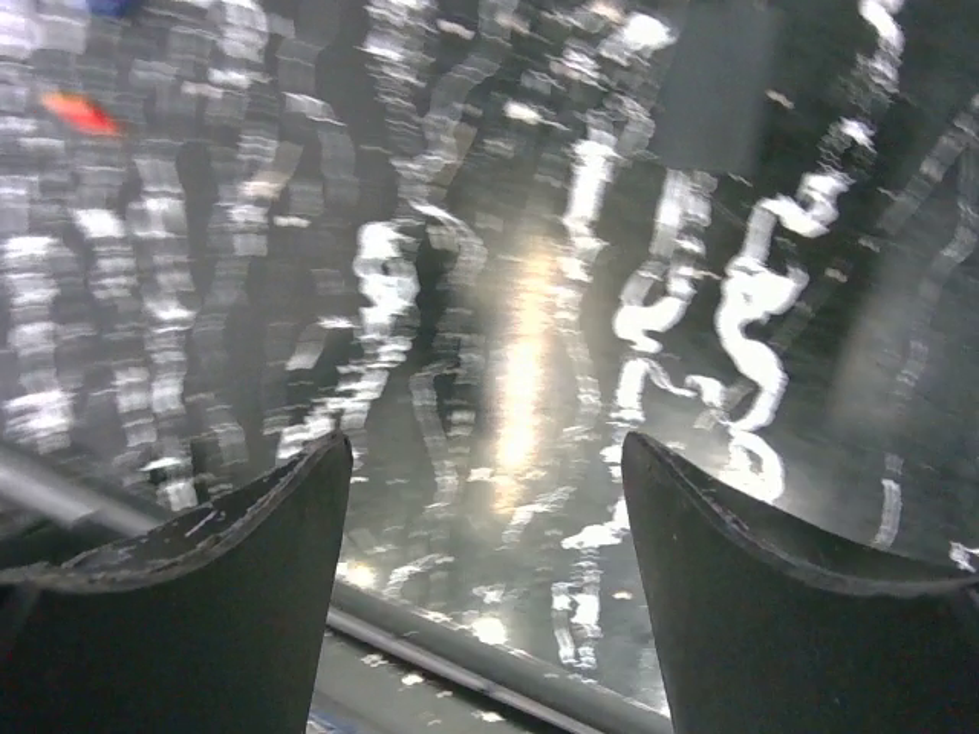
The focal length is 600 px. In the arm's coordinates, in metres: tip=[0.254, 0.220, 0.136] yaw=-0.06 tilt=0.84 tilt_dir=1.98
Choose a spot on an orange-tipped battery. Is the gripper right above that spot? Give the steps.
Orange-tipped battery: pixel (72, 107)
Where the gripper would land: (619, 380)
Error right in the picture ~ -0.348 m
Error up in the picture ~ 0.154 m
Picture right, in the arm's axes = (cos(yaw), sin(yaw)) = (cos(-0.06), sin(-0.06)) = (0.998, -0.060)
Picture up, in the arm's axes = (-sin(yaw), cos(yaw)) = (0.060, 0.998)
Move = error right * picture right + error up * picture up = -0.348 * (0.998, -0.060) + 0.154 * (0.060, 0.998) = (-0.338, 0.175) m
Target = tip + move = (0.254, 0.220) + (-0.338, 0.175) = (-0.084, 0.395) m
Distance to move = sqrt((-0.338)**2 + 0.175**2) = 0.381 m
Lined up (within 0.02 m)? 0.381 >= 0.02, so no
